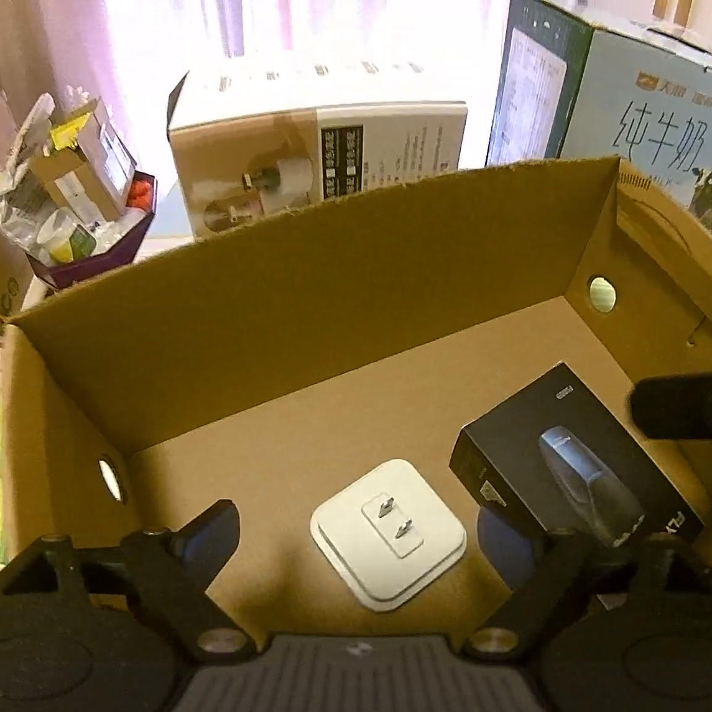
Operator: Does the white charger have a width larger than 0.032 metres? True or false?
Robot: True.
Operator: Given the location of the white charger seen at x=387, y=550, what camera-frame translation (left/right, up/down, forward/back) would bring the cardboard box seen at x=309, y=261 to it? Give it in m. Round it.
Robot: 0.03 metres to the right, 0.13 metres down, 0.00 metres forward.
